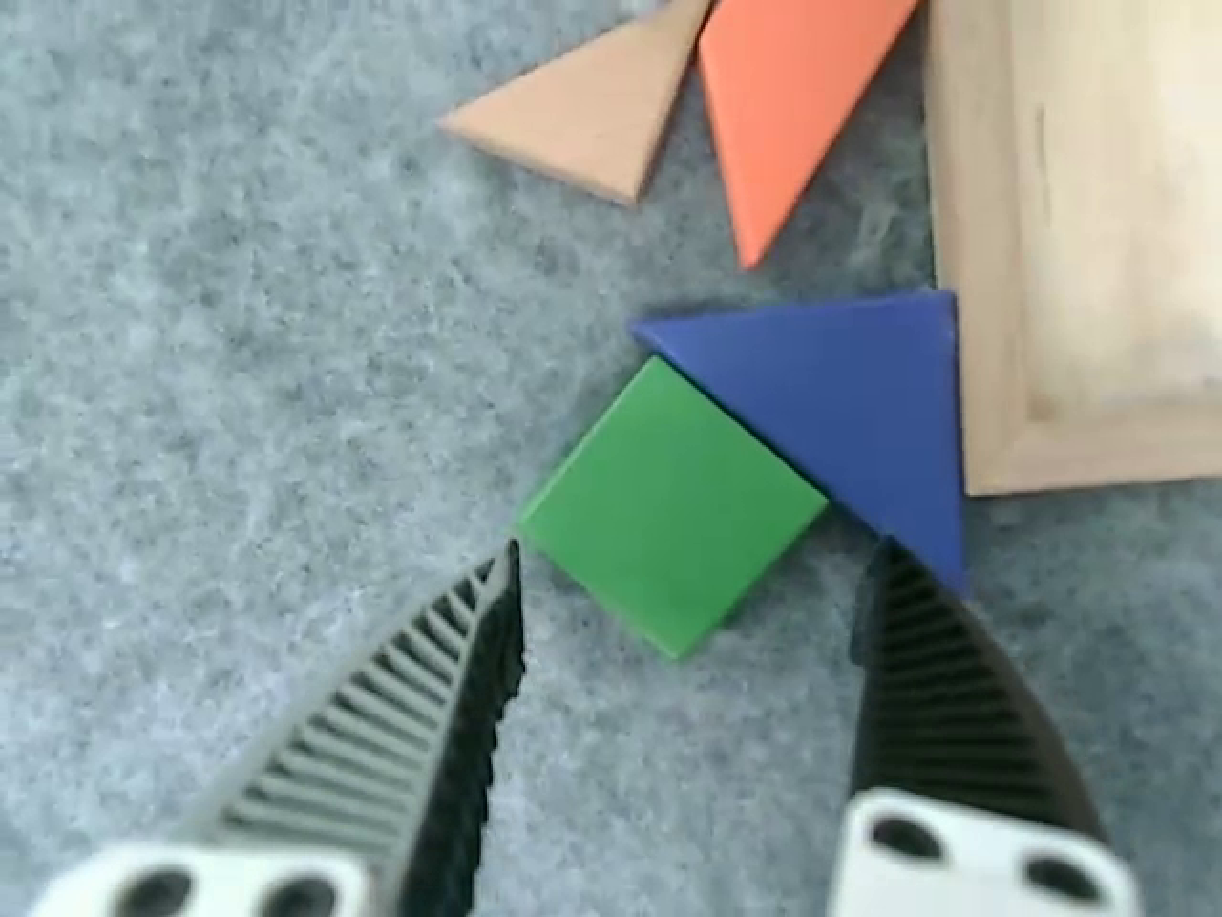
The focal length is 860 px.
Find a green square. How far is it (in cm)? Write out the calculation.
Location: (669, 505)
Edge pixels: (597, 598), (743, 426)
Span in pixels = √((743 - 597)² + (598 - 426)²) = 226 px
Actual span ≈ 3.6 cm
Depth = focal length · actual span / span in pixels = 860 · 3.6 / 226 = 13.7 cm
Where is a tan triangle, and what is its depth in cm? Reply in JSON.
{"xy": [583, 106], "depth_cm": 13.3}
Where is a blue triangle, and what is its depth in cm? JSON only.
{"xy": [850, 392], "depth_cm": 13.2}
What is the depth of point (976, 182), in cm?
12.8
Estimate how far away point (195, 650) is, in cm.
15.5
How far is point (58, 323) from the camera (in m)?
0.15
